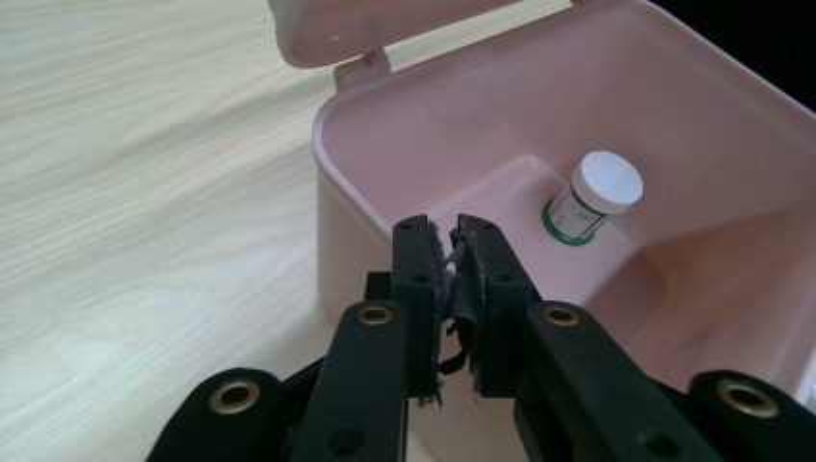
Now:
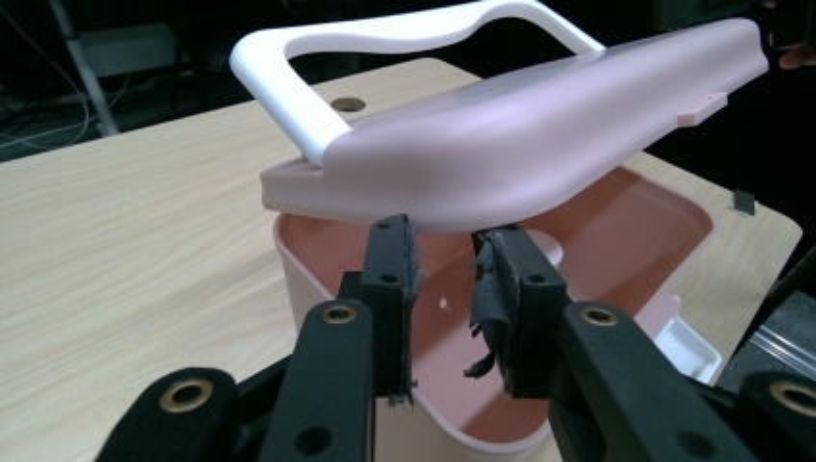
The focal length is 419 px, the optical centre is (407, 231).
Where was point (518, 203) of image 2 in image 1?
moved
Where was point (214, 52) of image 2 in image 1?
out of view
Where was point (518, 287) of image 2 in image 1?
on the gripper
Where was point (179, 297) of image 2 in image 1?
[148, 192]
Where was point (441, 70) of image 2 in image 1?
out of view
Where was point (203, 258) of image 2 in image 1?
[176, 141]
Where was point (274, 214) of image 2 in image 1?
[269, 87]
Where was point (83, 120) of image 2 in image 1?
out of view
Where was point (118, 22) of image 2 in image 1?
out of view
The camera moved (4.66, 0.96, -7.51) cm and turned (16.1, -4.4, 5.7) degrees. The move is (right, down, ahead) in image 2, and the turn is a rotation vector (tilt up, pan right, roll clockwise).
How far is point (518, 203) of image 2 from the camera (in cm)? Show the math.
Same point in image 1: it moved, so can't triangulate
Depth: about 9.2 cm
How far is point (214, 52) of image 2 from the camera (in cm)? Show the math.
Same point in image 1: out of view, so can't triangulate
Depth: about 124.1 cm
